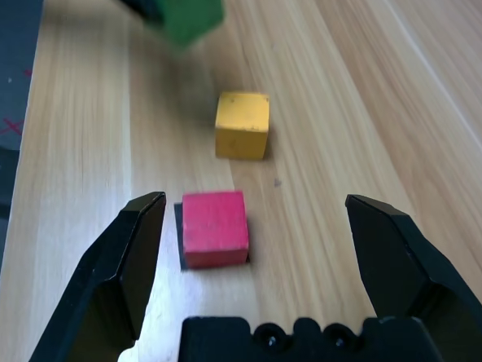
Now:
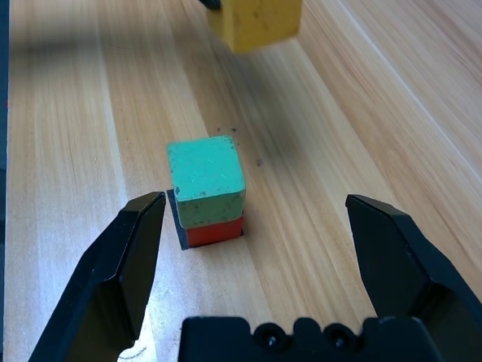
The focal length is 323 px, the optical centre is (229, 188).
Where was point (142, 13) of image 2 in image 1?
hidden
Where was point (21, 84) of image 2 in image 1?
[44, 78]
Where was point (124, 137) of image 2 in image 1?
[137, 142]
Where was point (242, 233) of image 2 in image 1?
[247, 260]
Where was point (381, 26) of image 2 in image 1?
[434, 36]
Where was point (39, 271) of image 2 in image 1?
[34, 278]
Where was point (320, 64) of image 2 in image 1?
[358, 76]
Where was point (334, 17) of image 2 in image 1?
[380, 24]
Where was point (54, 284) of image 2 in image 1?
[47, 293]
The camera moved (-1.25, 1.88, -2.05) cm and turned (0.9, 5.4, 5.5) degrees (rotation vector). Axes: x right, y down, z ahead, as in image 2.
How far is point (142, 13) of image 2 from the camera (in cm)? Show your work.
Same point in image 1: hidden, so can't triangulate
Depth ≈ 37.1 cm
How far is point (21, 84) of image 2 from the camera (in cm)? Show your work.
Same point in image 1: (44, 78)
Lens distortion: small
Without the rotation = (44, 78) rotated by (-0.9, -5.4, -5.5) degrees = (-8, 98)
Disparity in x = -8 - 21 = -29 px
Pixels from centre = -8 - 229 = -237 px
Depth = (focal length × move right - pixels from centre × move ahead) / disparity = (323 × (-1.25) - (-237) × (-2.05)) / (-29) = (-403.75 - 485.85) / (-29) = -889.6 / (-29) = 30.7 cm
